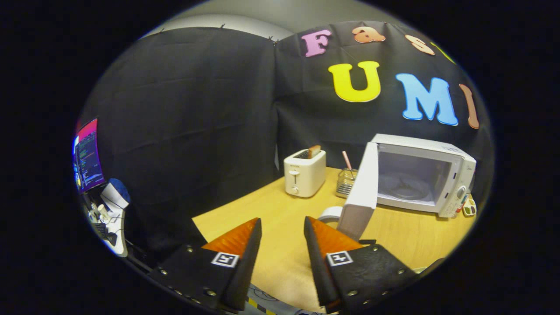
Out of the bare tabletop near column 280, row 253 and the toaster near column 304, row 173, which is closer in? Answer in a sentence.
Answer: The closer one is the bare tabletop.
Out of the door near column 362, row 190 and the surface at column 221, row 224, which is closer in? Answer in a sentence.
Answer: The closer one is the door near column 362, row 190.
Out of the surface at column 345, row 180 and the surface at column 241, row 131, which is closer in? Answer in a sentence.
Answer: The closer one is the surface at column 345, row 180.
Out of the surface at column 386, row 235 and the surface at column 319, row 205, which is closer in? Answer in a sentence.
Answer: The closer one is the surface at column 386, row 235.
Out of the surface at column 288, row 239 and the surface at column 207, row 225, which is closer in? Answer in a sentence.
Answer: The closer one is the surface at column 288, row 239.
